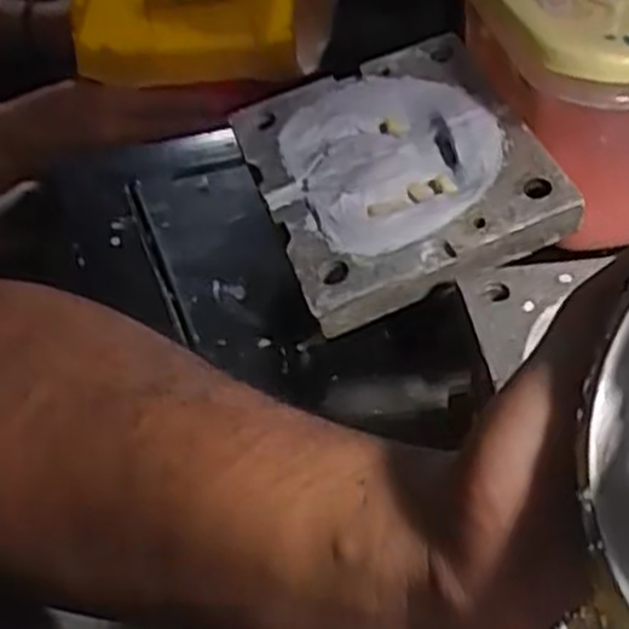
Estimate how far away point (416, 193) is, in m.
0.37
